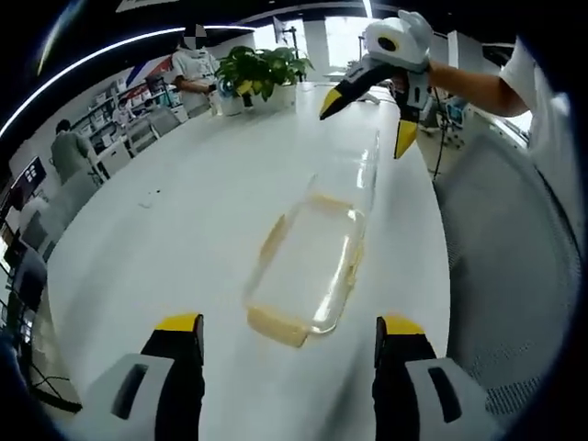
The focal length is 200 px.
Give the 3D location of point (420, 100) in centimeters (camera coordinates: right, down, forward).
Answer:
(15.4, -15.0, 15.4)

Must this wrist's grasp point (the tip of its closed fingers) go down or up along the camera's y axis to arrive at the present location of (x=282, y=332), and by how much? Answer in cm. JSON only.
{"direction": "down", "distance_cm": 5.5}

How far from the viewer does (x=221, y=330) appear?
182 mm

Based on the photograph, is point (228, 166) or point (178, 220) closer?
point (178, 220)

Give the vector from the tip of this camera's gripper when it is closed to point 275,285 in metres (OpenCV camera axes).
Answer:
(-0.015, 0.015, 0.090)

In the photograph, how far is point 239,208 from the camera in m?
0.312

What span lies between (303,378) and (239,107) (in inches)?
38.77

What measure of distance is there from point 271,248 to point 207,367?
16.8 cm

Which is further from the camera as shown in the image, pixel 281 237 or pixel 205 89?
pixel 205 89

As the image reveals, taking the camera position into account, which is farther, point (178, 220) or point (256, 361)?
point (178, 220)

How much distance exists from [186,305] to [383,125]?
27.34 inches

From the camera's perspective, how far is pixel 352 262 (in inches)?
8.75

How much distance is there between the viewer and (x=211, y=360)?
15.8cm

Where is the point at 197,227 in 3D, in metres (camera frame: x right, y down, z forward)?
(-0.151, 0.000, 0.294)

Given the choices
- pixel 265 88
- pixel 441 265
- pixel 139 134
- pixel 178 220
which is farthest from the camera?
pixel 139 134

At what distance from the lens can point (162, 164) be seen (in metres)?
0.522

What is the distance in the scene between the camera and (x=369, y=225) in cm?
25.7

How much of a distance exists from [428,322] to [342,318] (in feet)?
0.341

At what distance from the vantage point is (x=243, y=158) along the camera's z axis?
43.3cm

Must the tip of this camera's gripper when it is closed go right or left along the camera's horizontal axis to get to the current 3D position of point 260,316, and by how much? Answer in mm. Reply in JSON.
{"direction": "left", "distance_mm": 29}

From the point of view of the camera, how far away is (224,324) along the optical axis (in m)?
0.187

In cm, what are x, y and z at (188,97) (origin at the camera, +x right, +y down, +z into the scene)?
(-78.7, -100.4, 110.5)

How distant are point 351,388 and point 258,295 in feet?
0.468

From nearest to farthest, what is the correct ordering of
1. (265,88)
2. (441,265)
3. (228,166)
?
(441,265) < (228,166) < (265,88)

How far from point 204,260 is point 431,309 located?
0.972 ft

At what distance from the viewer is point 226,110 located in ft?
2.532

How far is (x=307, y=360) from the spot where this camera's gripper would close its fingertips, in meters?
0.086
